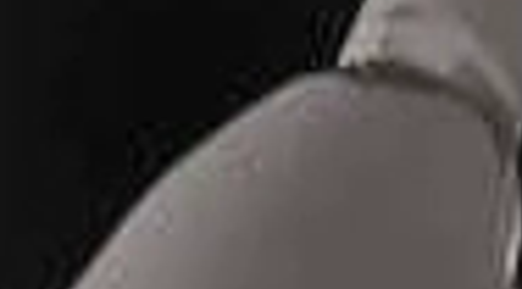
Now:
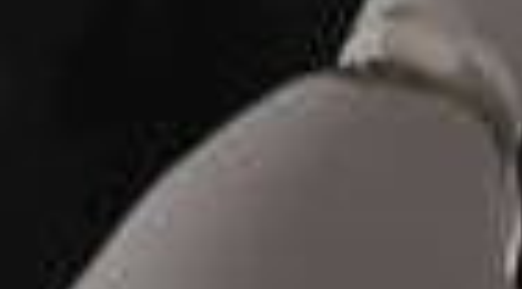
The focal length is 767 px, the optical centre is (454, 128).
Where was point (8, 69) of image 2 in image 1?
[26, 19]
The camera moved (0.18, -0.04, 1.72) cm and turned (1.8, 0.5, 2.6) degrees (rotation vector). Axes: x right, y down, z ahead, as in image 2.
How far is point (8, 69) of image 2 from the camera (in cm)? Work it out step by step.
Match in image 1: (26, 19)
Lens distortion: too large to triangulate
Depth: about 72.2 cm
